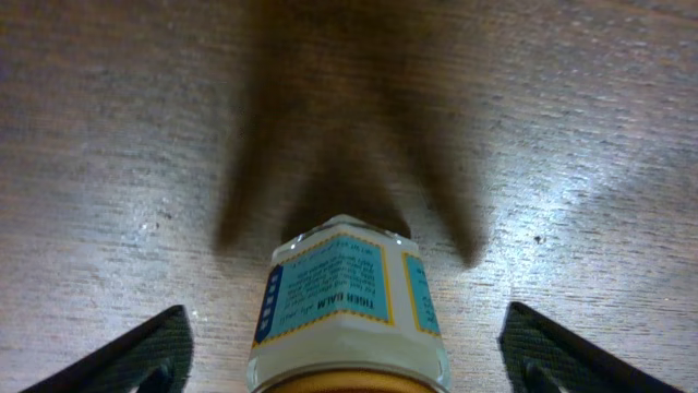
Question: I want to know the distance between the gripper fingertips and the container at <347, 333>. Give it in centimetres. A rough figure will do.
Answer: 4 cm

